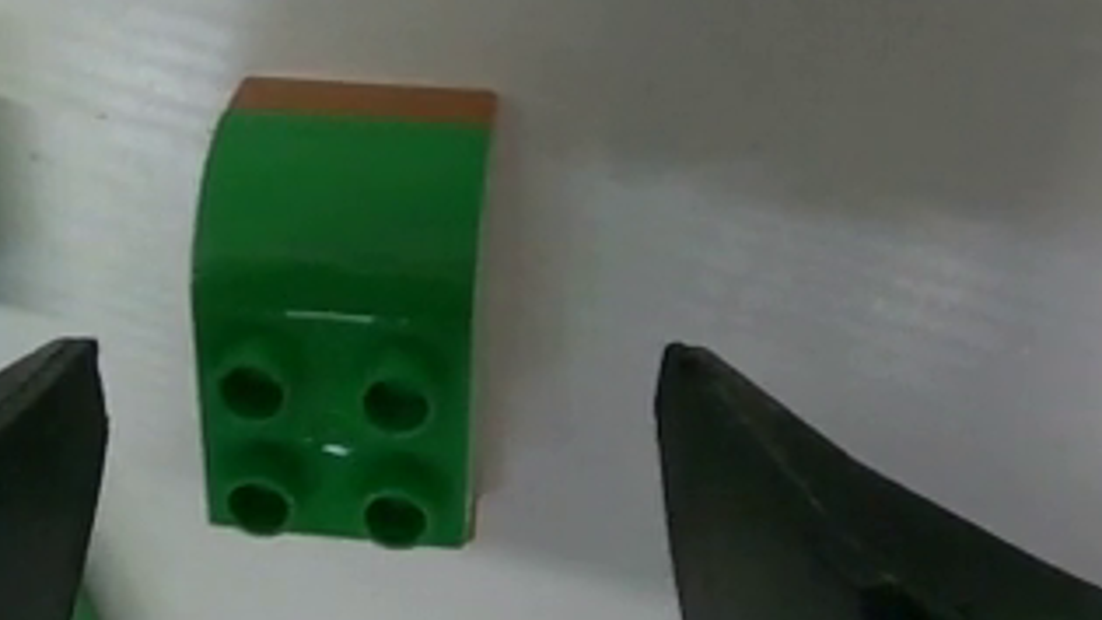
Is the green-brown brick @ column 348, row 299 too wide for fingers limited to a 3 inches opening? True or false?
False
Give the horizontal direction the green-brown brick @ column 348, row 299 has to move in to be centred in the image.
Right
